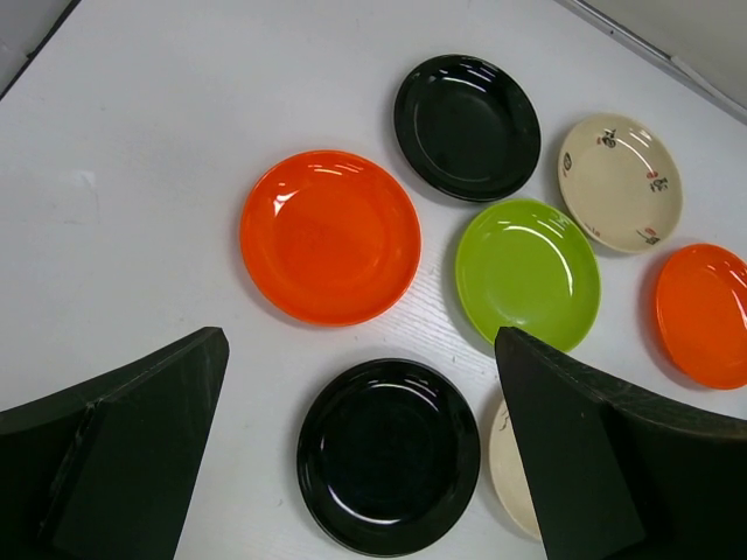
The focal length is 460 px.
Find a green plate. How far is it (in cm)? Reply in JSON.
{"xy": [528, 271], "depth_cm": 43.2}
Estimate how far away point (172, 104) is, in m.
0.379
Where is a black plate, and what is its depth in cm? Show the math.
Pixel: (390, 440)
Opposite edges: (298, 457), (479, 457)
Span in the image = 479 - 298 = 181 px
True span ≈ 14.8 cm
Distance from the camera = focal length * true span / span in the image = 460 * 14.8 / 181 = 37.6 cm
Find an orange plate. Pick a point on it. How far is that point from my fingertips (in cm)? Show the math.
Where the fingertips would meet: pixel (358, 336), depth ≈ 14.9 cm
Orange plate: pixel (330, 228), depth ≈ 38.9 cm
Ahead = object depth - fingertip depth = 38.9 - 14.9 = 24.0 cm
Right of the fingertips ≈ -3.3 cm
Down from the fingertips ≈ -6.6 cm
Straight-line distance = sqrt(ahead^2 + right^2 + down^2) = sqrt(24.0^2 + (-3.3)^2 + (-6.6)^2) = 25.1 cm
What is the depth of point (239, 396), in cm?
35.2
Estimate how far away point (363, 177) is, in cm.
39.8
